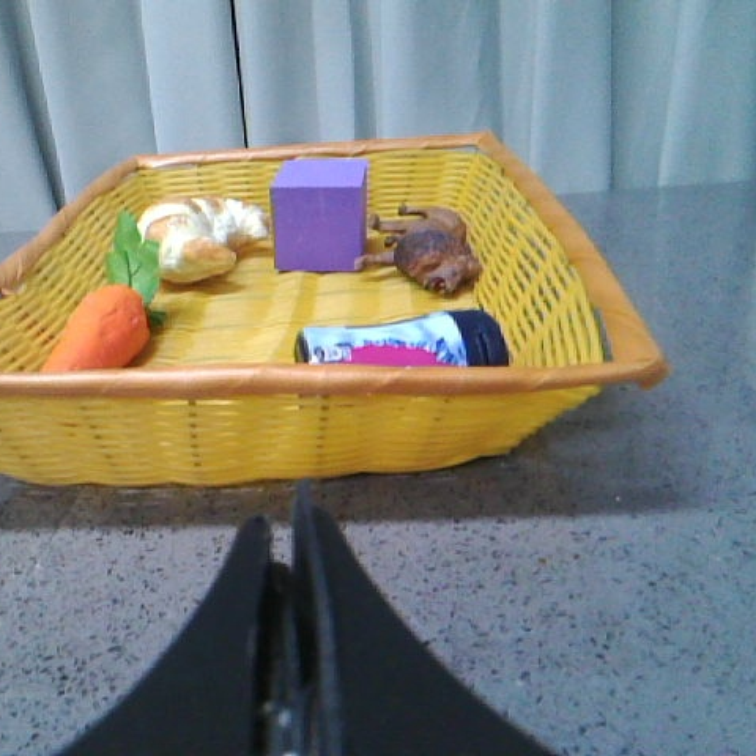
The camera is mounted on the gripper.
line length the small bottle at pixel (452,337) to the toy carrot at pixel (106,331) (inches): 7
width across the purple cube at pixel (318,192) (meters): 0.06
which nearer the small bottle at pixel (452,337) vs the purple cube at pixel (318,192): small bottle
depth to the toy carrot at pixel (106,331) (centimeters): 39
